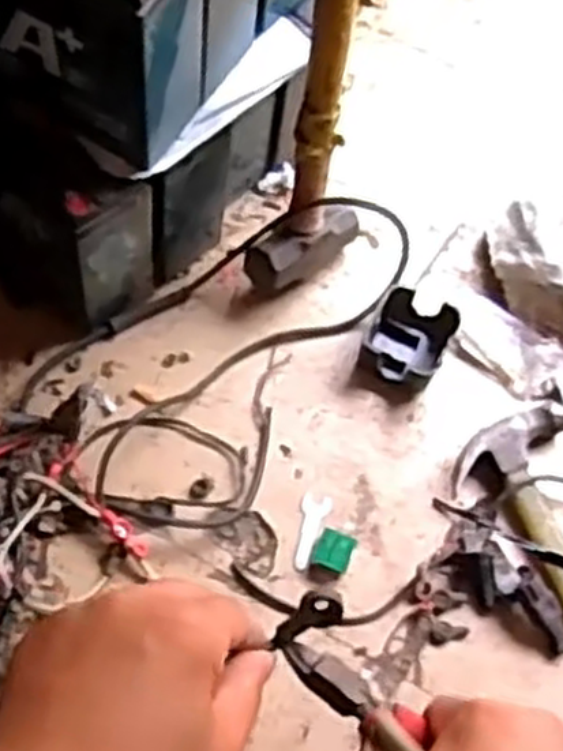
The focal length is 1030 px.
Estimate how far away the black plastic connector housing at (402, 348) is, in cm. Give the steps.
Endpoints: (448, 303), (402, 395)
Physical span ~ 9.3 cm
Apparent span = sqrt((448 - 402)**2 + (395 - 303)**2) = 103 px
Depth = focal length * physical span / apparent span = 1030 * 9.3 / 103 = 93.0 cm
